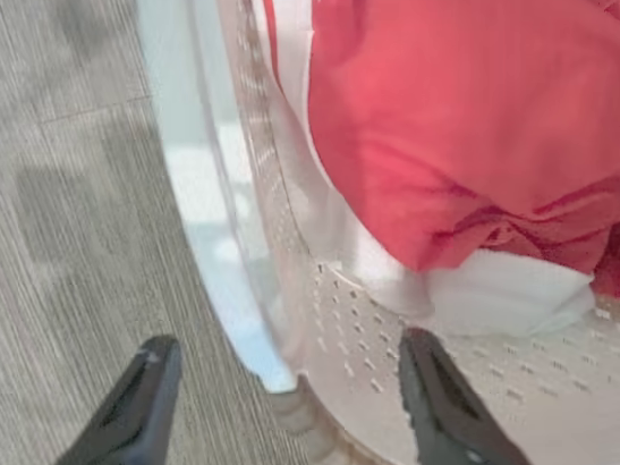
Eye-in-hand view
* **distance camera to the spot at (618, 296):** 0.218 m
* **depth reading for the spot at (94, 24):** 0.266 m
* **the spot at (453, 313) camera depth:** 0.214 m
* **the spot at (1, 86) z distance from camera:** 0.270 m
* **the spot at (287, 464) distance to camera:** 0.327 m
